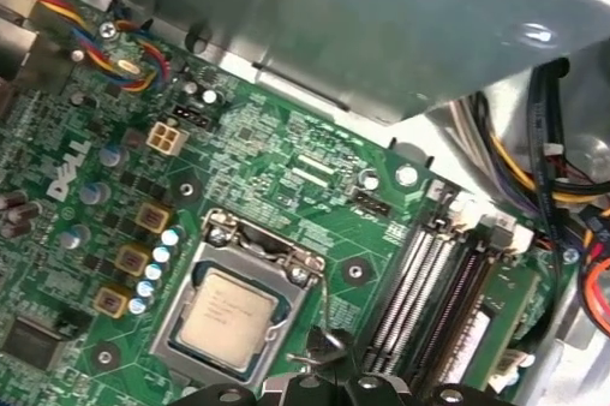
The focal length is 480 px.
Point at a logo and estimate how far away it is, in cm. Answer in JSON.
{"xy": [73, 161], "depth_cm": 19.2}
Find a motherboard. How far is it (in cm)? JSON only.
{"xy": [174, 231], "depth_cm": 18.6}
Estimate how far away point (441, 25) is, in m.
0.076
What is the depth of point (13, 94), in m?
0.189
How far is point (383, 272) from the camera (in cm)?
19.2
